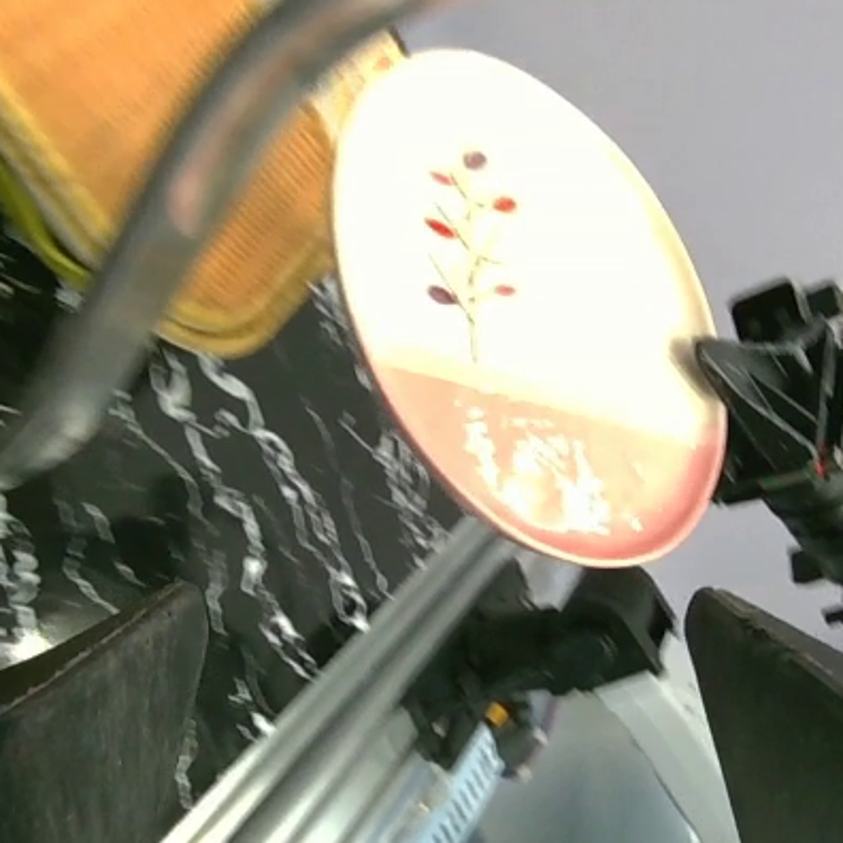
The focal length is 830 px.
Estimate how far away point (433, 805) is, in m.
0.56
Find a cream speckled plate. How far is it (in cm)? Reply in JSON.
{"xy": [522, 282], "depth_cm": 32.0}
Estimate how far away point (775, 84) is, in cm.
67.9
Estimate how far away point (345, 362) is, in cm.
57.7
